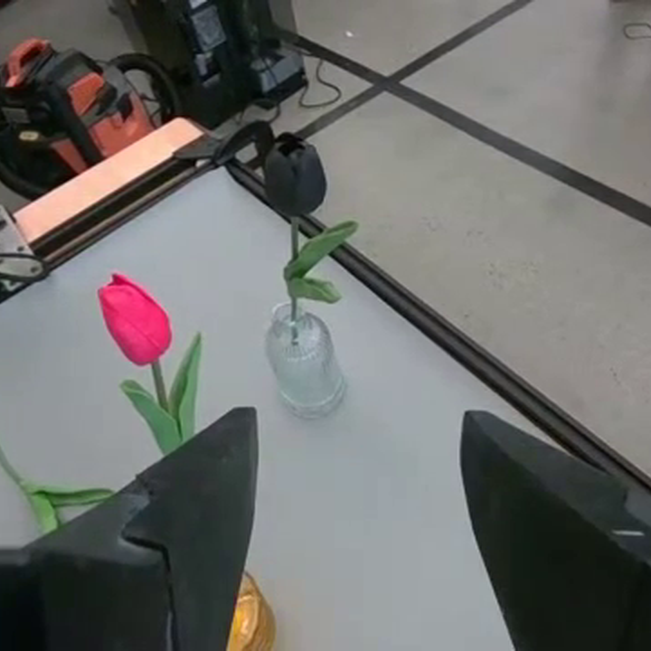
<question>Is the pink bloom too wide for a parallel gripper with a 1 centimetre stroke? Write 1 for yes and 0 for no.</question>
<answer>1</answer>
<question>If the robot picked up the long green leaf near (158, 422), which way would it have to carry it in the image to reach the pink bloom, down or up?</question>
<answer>up</answer>
